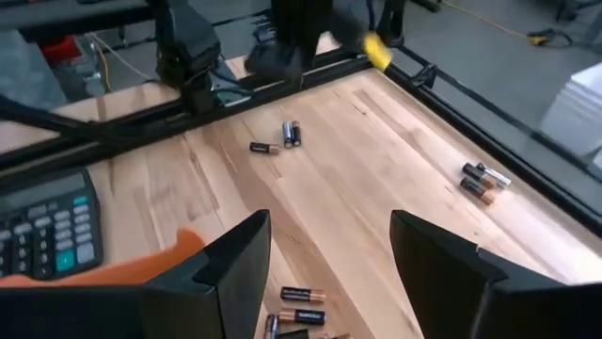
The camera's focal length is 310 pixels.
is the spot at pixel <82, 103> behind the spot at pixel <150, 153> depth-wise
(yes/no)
yes
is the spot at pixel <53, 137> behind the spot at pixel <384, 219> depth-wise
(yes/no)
yes
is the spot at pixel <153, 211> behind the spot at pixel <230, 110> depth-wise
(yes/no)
no
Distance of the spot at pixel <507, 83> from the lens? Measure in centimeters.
210.8
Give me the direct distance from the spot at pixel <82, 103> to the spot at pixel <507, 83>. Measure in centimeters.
242.7
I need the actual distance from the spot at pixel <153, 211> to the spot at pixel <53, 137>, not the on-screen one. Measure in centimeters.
23.9
